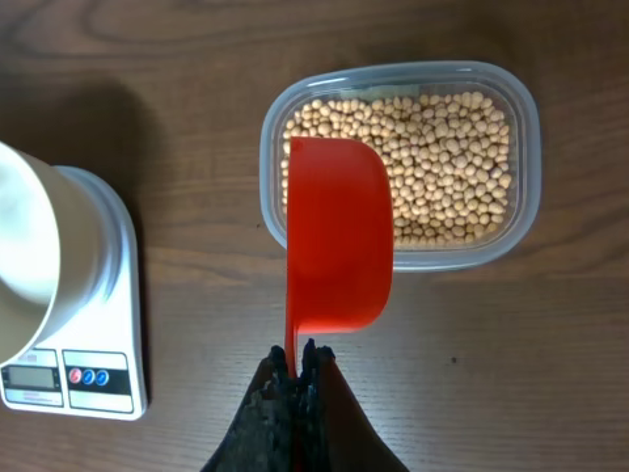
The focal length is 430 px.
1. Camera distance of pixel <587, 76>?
That's 0.297 metres.
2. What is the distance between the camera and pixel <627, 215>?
Somewhere near 0.294 metres.
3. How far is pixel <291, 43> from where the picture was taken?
That's 0.336 metres.
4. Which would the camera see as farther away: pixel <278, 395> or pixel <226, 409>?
I'd go with pixel <226, 409>.
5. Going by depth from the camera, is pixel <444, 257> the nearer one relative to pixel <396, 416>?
Yes
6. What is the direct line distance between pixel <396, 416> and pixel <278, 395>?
0.281 metres
